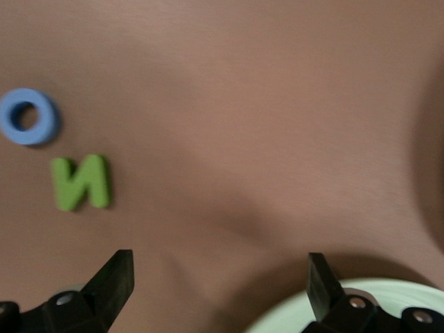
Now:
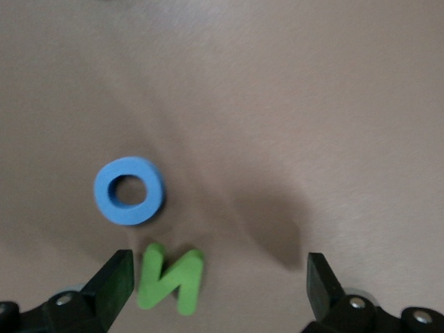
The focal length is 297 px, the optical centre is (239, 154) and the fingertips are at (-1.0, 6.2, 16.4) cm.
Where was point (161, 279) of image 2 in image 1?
[72, 182]
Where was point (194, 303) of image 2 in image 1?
[105, 194]
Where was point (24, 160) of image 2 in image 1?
out of view
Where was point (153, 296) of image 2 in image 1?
[67, 197]
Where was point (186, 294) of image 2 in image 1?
[95, 188]
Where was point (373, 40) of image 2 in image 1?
out of view
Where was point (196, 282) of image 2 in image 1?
[102, 176]
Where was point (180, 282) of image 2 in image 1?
[87, 180]
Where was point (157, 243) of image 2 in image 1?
[63, 157]
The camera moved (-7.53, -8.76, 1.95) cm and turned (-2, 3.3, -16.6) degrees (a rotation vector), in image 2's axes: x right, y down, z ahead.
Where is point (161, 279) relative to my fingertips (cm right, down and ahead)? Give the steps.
Match in image 1: (72, 182)
Lens distortion: small
With the camera's turn undone = (72, 182) rotated by (2, -3.3, 16.6) degrees = (49, 119)
Disparity in y = 119 - 279 = -160 px
Pixels from centre = 119 - 154 = -35 px
Depth = (focal length × move down - pixels from centre × move ahead) / disparity = (297 × (-8.76) - (-35) × 1.95) / (-160) = (-2601.72 - (-68.25)) / (-160) = -2533.47 / (-160) = 15.8 cm
Right of the camera = (x - centre x) × depth / focal length = (161 - 239) × 15.8 / 297 = -4.1 cm
Down from the camera = (y - centre y) × depth / focal length = (279 - 154) × 15.8 / 297 = 6.6 cm
Offset = (right, down, depth) - fingertips = (-4.1, 6.6, 15.8) - (-1.0, 6.2, 16.4) = (-3.1, 0.4, -0.6) cm
Between the fingers? maybe
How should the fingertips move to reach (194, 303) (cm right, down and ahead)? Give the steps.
Match in image 1: (105, 194)
Lens distortion: small
With the camera's turn undone = (105, 194) rotated by (2, -3.3, 16.6) degrees = (80, 141)
Disparity in y = 141 - 303 = -162 px
Pixels from centre = 141 - 154 = -13 px
Depth = (focal length × move down - pixels from centre × move ahead) / disparity = (297 × (-8.76) - (-13) × 1.95) / (-162) = (-2601.72 - (-25.35)) / (-162) = -2576.37 / (-162) = 15.9 cm
Right of the camera = (x - centre x) × depth / focal length = (194 - 239) × 15.9 / 297 = -2.4 cm
Down from the camera = (y - centre y) × depth / focal length = (303 - 154) × 15.9 / 297 = 8.0 cm
Offset = (right, down, depth) - fingertips = (-2.4, 8.0, 15.9) - (-1.0, 6.2, 16.4) = (-1.4, 1.8, -0.5) cm
Between the fingers? maybe
